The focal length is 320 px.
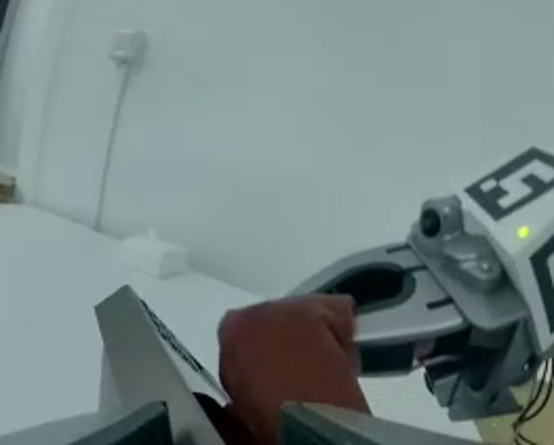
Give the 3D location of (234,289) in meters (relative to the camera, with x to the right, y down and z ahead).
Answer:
(-0.077, 0.126, 0.578)

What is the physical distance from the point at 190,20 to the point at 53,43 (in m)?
0.470

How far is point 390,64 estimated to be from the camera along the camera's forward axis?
1.896ft

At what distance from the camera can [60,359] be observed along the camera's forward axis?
0.244m

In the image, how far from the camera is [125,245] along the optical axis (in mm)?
534

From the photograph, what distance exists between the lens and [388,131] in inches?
23.02

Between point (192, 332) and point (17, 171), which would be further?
point (17, 171)

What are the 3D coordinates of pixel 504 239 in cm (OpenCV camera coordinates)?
(10.0, 0.6, 12.9)

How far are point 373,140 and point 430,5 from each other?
0.992ft

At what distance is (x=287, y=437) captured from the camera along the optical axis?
86mm

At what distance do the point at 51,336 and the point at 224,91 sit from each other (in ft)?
1.891

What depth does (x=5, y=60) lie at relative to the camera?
3.904ft

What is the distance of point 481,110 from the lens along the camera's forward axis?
1.784 feet

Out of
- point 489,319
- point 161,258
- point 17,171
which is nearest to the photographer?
point 489,319

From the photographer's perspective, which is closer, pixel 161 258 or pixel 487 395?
pixel 487 395

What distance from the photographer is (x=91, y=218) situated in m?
0.763

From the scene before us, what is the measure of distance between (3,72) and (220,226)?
1.578 metres

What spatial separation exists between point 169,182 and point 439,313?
2.153 feet

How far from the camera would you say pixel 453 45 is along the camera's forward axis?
1.801 ft

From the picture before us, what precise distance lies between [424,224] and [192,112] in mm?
614

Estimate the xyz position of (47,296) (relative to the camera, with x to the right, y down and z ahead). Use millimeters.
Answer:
(-305, 96, 348)

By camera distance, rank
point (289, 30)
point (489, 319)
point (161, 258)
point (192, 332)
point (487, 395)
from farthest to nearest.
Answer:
point (289, 30) > point (161, 258) > point (192, 332) > point (487, 395) > point (489, 319)

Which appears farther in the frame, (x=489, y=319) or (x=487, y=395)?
(x=487, y=395)
